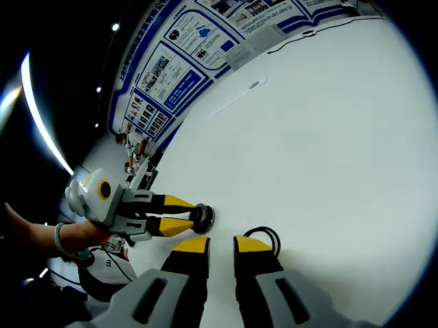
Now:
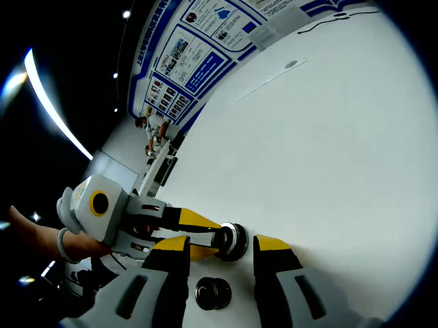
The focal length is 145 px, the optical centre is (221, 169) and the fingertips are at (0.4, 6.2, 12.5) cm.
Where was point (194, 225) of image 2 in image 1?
[175, 205]
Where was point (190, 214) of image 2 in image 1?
[173, 199]
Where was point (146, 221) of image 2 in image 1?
[137, 208]
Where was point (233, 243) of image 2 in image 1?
[202, 218]
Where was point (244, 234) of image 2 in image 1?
[211, 212]
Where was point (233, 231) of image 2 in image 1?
[203, 209]
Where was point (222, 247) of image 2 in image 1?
[195, 223]
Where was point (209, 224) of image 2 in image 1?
[186, 205]
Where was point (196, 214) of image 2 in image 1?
[178, 198]
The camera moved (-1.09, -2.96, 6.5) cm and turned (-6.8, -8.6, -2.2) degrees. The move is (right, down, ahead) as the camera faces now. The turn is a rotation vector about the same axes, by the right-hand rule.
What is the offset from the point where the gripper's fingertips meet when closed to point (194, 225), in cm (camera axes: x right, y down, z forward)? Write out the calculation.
Match in image 1: (175, 205)
Lens distortion: small
With the camera's turn undone = (175, 205) rotated by (6.8, 8.6, 2.2) degrees = (198, 185)
Shift in y = 185 - 225 = -40 px
Pixels from centre = 185 - 169 = 16 px
Depth = (focal length × move down - pixels from centre × move ahead) / shift = (145 × (-2.96) - 16 × 6.5) / (-40) = (-429.2 - 104) / (-40) = -533.2 / (-40) = 13.3 cm
Right of the camera ≈ -2.6 cm
Down from the camera ≈ 5.5 cm
From the fingertips = (right, down, depth) - fingertips = (-2.6, 5.5, 13.3) - (0.4, 6.2, 12.5) = (-3.0, -0.7, 0.8) cm
Between the fingers? maybe
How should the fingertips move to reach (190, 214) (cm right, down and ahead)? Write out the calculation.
Match in image 1: (173, 199)
Lens distortion: small
With the camera's turn undone = (173, 199) rotated by (6.8, 8.6, 2.2) degrees = (196, 179)
Shift in y = 179 - 214 = -35 px
Pixels from centre = 179 - 169 = 10 px
Depth = (focal length × move down - pixels from centre × move ahead) / shift = (145 × (-2.96) - 10 × 6.5) / (-35) = (-429.2 - 65) / (-35) = -494.2 / (-35) = 14.1 cm
Right of the camera ≈ -3.2 cm
Down from the camera ≈ 4.7 cm
From the fingertips = (right, down, depth) - fingertips = (-3.2, 4.7, 14.1) - (0.4, 6.2, 12.5) = (-3.6, -1.5, 1.6) cm
Between the fingers? no
